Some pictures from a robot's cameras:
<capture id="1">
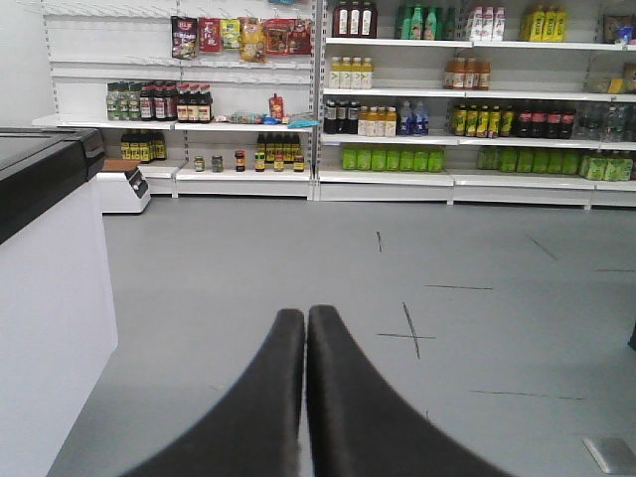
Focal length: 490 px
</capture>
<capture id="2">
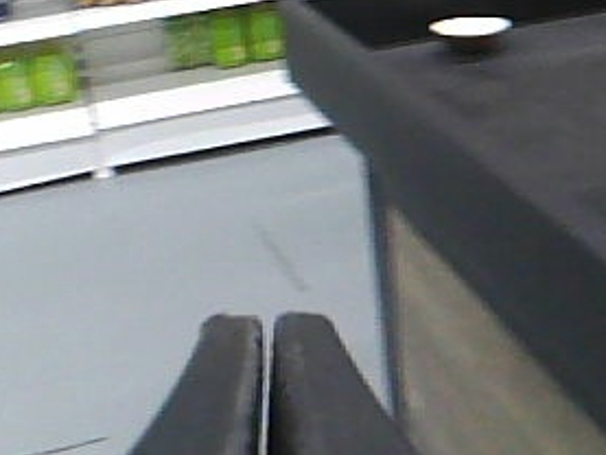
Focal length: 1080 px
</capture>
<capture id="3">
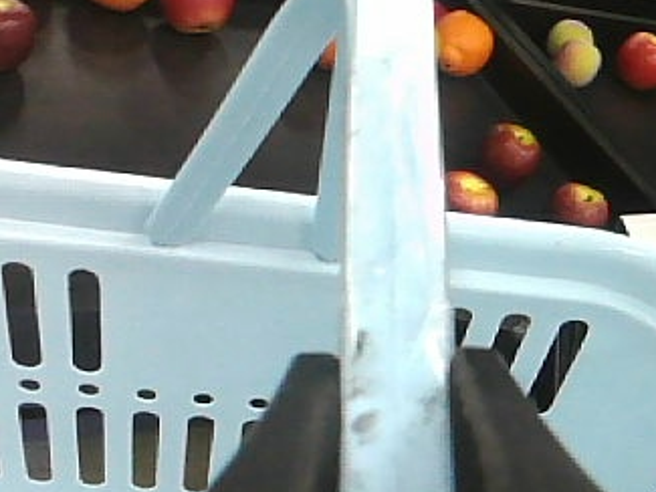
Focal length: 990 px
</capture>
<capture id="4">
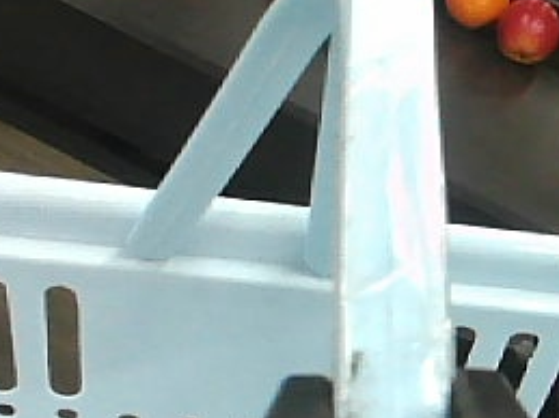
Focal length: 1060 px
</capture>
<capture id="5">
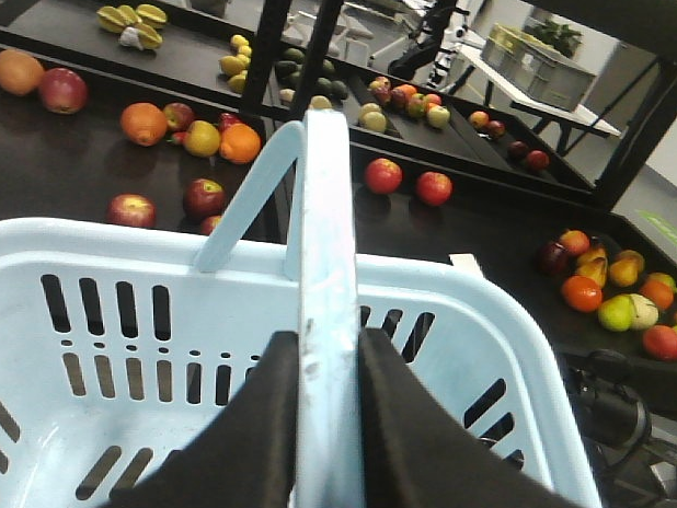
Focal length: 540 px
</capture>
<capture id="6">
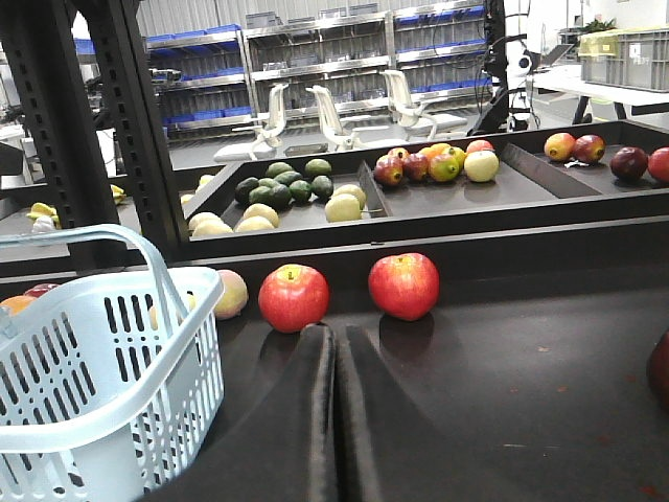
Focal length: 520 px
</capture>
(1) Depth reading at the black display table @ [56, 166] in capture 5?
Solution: Roughly 0.99 metres.
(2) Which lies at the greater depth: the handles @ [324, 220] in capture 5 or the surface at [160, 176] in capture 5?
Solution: The surface at [160, 176] in capture 5 is further.
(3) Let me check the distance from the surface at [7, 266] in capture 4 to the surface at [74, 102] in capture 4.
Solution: approx 0.92 metres
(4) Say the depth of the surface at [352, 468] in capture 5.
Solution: The surface at [352, 468] in capture 5 sits about 0.10 metres away.
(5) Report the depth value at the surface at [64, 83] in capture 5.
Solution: I'd estimate 1.10 metres.
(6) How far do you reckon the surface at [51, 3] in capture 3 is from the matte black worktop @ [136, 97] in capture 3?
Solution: About 0.21 metres.
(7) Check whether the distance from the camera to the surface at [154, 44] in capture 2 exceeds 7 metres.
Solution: nope
